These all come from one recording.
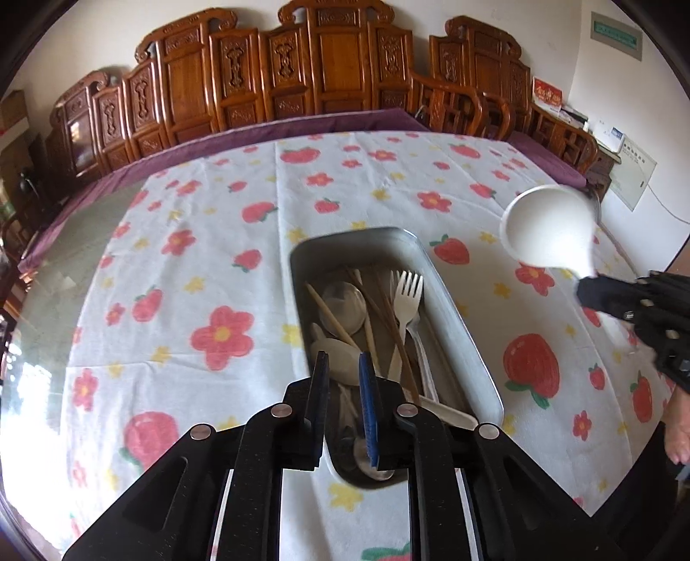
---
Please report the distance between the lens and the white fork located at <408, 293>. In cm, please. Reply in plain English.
Approximately 25.1 cm.

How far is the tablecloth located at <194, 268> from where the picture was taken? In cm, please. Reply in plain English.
The camera is 29.2 cm from the tablecloth located at <194, 268>.

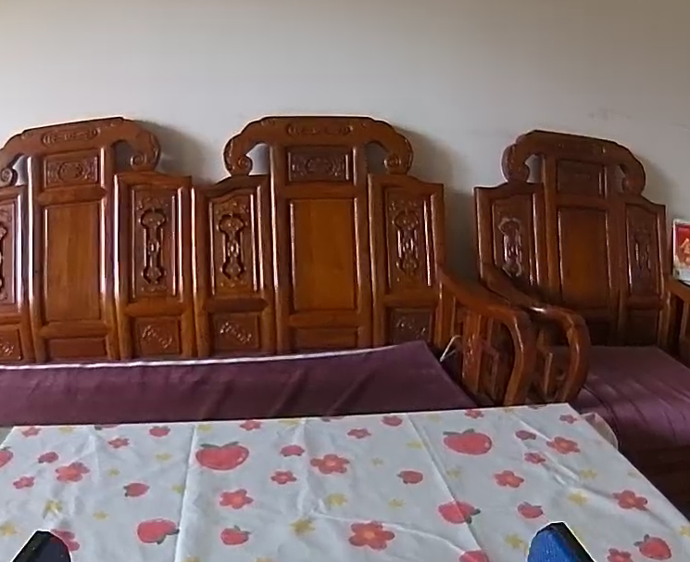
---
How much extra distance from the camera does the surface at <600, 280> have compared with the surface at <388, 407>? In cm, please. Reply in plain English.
Around 45.5 cm, I think.

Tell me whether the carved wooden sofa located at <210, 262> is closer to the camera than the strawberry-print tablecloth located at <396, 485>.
Nope.

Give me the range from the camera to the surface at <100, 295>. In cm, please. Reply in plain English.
147.9 cm.

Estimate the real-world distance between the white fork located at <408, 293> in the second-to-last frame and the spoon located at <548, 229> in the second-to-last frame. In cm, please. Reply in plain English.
Just about 15.5 cm.

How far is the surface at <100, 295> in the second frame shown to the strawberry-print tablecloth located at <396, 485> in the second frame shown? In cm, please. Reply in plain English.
Roughly 108.2 cm.

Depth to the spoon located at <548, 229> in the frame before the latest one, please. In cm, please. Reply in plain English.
Roughly 10.7 cm.

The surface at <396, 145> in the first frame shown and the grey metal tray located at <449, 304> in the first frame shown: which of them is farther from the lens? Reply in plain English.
The more distant is the surface at <396, 145> in the first frame shown.

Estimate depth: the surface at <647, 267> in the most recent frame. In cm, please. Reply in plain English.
Approximately 169.0 cm.

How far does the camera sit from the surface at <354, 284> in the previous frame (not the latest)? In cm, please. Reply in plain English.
Somewhere near 27.0 cm.

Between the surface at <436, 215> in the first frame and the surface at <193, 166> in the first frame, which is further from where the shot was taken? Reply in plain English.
That would be the surface at <193, 166> in the first frame.

